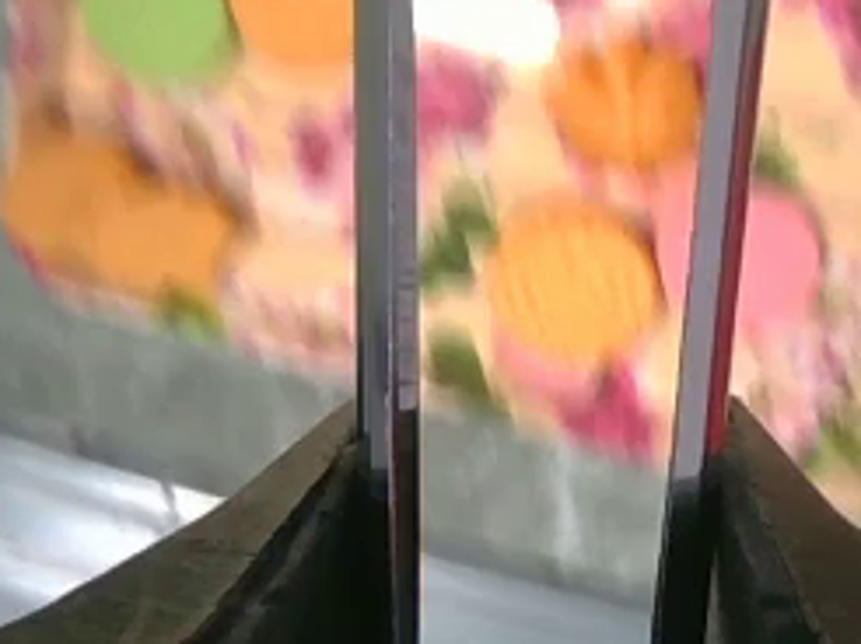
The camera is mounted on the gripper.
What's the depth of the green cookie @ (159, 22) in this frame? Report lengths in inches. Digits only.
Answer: 14.7
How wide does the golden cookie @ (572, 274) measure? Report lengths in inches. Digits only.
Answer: 1.9
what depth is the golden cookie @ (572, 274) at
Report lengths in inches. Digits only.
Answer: 15.0
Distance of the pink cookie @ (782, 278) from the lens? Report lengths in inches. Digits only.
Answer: 14.8
